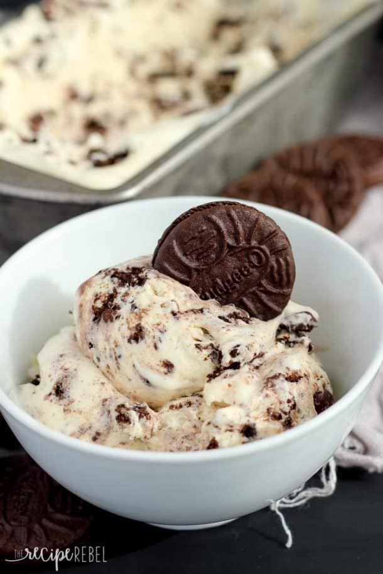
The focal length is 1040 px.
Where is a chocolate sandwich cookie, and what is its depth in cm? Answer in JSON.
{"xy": [230, 256], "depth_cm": 36.0}
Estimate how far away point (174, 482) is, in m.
0.312
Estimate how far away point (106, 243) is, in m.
0.409
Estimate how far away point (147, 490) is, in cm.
31.6
